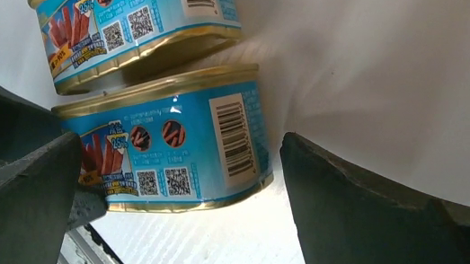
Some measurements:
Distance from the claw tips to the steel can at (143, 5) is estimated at 2.2 in.
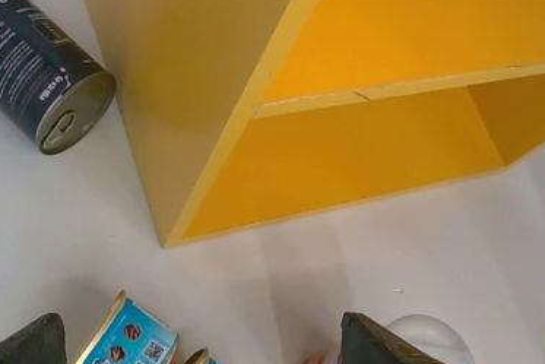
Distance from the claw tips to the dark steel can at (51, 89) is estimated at 10.8 in.
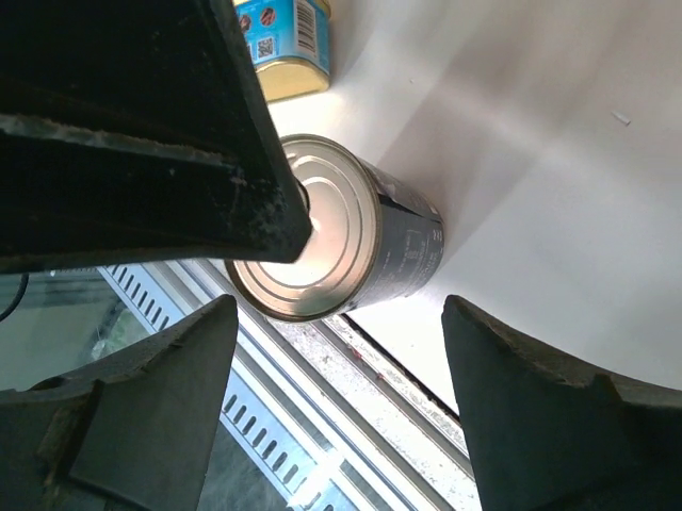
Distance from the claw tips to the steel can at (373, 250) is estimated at 0.9 in.
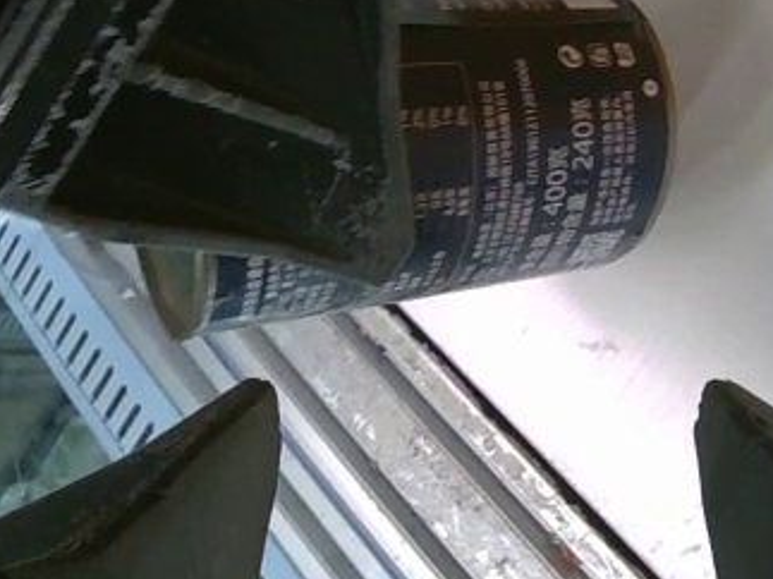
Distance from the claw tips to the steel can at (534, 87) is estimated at 2.8 in.
